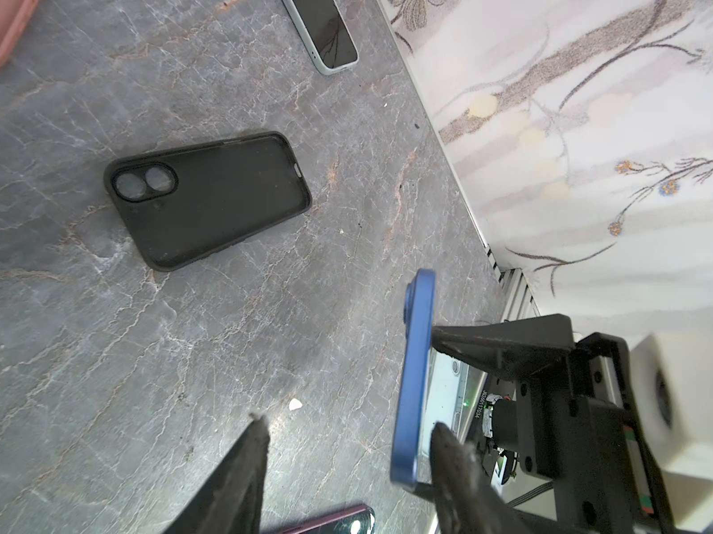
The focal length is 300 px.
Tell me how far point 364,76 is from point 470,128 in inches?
9.90

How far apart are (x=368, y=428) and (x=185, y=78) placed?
33.7cm

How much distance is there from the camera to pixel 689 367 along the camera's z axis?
8.5 centimetres

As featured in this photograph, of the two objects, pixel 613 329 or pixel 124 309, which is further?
pixel 613 329

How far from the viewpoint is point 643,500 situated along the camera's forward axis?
5.00 inches

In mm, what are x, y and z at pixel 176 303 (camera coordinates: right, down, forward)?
(-126, 24, 207)

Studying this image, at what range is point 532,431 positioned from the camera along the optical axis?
18.1cm

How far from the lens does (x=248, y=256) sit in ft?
0.810

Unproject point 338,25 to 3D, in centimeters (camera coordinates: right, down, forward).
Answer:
(-2.2, -27.0, 35.3)

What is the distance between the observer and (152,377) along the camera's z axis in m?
0.191

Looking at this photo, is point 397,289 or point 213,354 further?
point 397,289

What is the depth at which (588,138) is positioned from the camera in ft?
1.535

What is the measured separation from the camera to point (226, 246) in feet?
0.762

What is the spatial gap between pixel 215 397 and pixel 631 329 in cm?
74.6

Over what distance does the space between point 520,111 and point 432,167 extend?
0.179 m

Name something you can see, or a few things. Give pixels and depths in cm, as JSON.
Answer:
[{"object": "white block", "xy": [698, 393], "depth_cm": 8.2}]

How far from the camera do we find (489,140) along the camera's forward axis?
0.540 meters

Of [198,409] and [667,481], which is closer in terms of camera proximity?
[667,481]
